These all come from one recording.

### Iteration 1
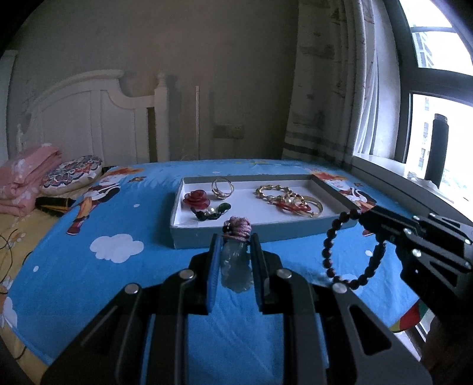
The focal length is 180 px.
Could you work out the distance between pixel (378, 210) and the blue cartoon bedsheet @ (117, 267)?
281 mm.
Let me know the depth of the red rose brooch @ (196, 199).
295 mm.
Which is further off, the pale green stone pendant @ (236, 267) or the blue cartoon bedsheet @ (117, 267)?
The blue cartoon bedsheet.
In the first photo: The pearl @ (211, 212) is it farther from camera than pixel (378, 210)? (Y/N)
Y.
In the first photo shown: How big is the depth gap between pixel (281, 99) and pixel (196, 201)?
683 mm.

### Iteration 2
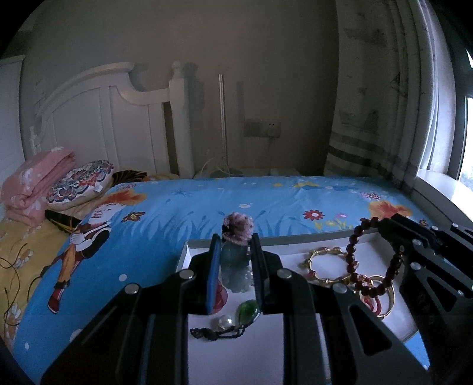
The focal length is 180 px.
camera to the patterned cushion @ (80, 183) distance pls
514 mm.
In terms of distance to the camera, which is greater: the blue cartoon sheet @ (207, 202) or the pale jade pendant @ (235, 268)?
The blue cartoon sheet.
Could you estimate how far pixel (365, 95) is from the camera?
459 mm.

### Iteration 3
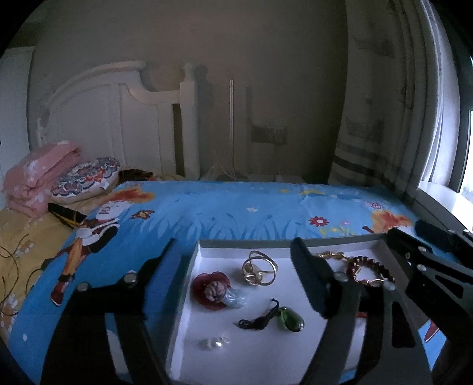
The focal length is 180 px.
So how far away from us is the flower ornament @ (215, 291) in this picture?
150 mm.
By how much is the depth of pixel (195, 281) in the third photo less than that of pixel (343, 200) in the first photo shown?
121 mm.
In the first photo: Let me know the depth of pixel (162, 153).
964 mm.
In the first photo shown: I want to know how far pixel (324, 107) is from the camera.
704 mm.
